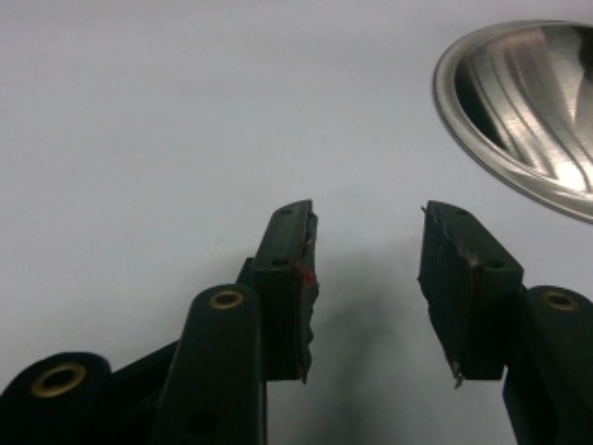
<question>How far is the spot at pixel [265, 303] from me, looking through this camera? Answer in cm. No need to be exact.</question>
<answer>7</answer>
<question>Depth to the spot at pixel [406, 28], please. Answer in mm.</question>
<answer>222</answer>
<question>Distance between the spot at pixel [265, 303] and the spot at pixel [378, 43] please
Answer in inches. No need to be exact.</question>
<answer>7</answer>
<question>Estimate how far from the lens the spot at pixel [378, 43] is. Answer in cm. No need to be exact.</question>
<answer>21</answer>
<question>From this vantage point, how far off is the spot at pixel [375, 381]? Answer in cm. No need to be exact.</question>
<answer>11</answer>
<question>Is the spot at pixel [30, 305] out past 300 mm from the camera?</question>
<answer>no</answer>
